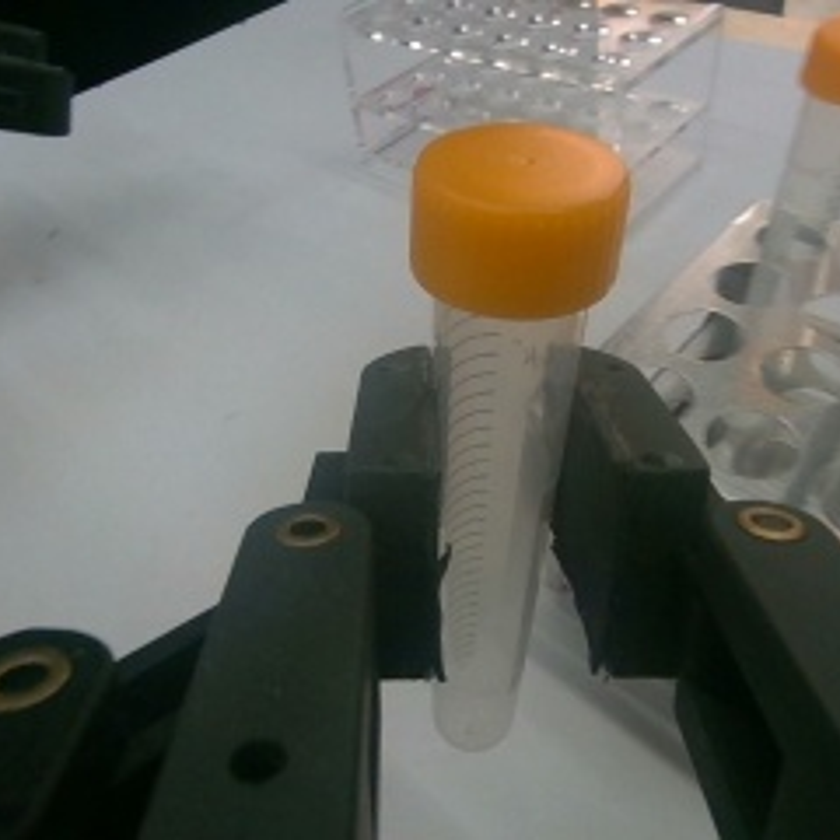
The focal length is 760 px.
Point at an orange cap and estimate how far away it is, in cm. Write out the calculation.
Location: (519, 197)
Endpoints: (414, 220), (624, 220)
Apparent size = 624 − 414 = 210 px
True size ≈ 1.9 cm
Distance = focal length × true size / apparent size = 760 × 1.9 / 210 = 6.9 cm
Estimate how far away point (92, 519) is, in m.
0.253
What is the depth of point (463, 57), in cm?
32.3
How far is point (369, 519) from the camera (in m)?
0.078
